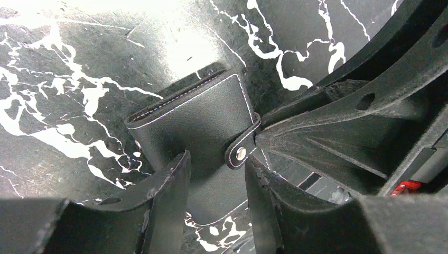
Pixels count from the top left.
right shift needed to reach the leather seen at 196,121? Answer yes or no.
no
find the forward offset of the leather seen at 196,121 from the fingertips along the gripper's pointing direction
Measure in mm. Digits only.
14
